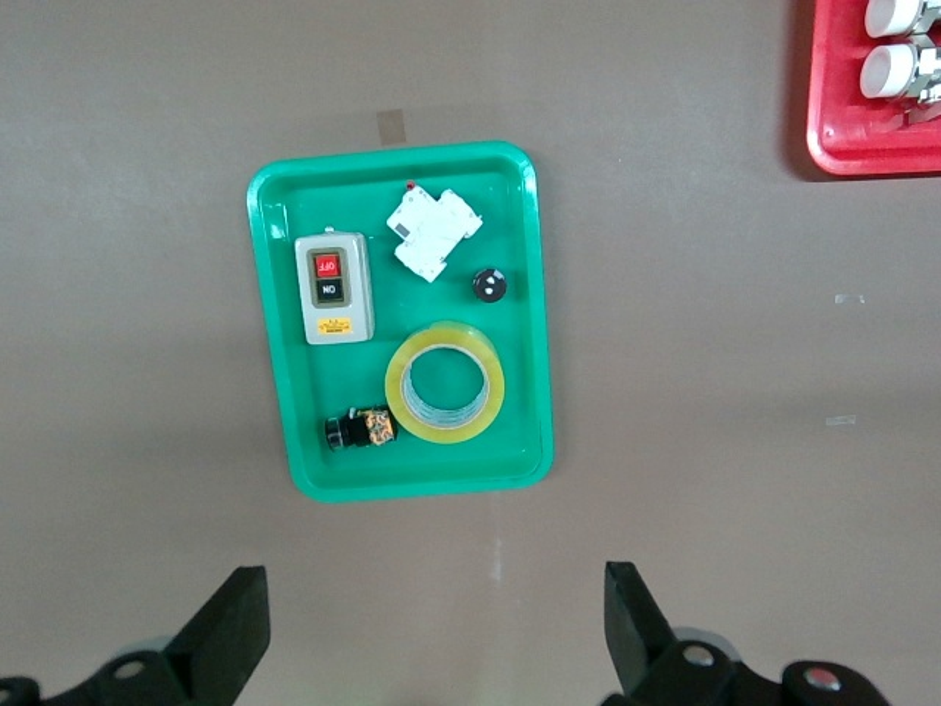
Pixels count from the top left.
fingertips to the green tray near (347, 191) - left by 11 cm, then up by 19 cm, then forward by 39 cm
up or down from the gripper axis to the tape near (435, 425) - down
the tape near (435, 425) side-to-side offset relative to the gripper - left by 3 cm
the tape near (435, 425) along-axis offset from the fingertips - 38 cm
